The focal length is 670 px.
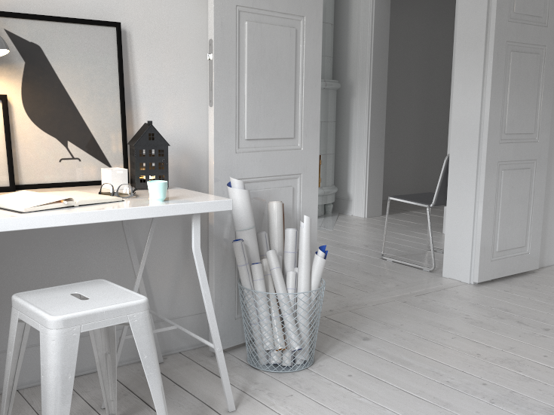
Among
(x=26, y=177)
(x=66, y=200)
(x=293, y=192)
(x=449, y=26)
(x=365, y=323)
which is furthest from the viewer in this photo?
(x=449, y=26)

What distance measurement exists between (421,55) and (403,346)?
566 cm

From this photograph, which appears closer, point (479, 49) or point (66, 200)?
point (66, 200)

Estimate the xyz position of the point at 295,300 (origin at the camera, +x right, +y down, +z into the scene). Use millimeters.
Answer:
(80, 394, 2827)

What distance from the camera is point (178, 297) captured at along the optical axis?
2.93 meters

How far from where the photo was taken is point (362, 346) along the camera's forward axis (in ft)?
10.0

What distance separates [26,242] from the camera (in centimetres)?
251

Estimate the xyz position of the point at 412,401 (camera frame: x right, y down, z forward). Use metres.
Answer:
(0.51, 0.73, 2.49)

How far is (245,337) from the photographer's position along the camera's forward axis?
9.38 ft

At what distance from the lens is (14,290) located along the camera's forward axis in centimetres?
251

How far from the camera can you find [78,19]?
2473mm

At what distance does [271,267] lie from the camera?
2832 mm

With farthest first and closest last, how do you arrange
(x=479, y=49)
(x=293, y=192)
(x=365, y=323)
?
1. (x=479, y=49)
2. (x=365, y=323)
3. (x=293, y=192)

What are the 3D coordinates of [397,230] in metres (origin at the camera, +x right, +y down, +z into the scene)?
(1.09, 0.21, 6.00)

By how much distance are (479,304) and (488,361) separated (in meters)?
0.89

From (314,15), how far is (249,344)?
155 centimetres

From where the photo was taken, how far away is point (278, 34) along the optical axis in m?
2.95

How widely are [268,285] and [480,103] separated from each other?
199cm

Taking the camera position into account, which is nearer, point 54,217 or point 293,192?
point 54,217

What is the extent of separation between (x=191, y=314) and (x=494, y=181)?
2.14 meters

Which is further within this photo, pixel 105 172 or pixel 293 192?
pixel 293 192

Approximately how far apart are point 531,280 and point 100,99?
9.97 ft

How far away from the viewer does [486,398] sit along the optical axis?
8.28 feet
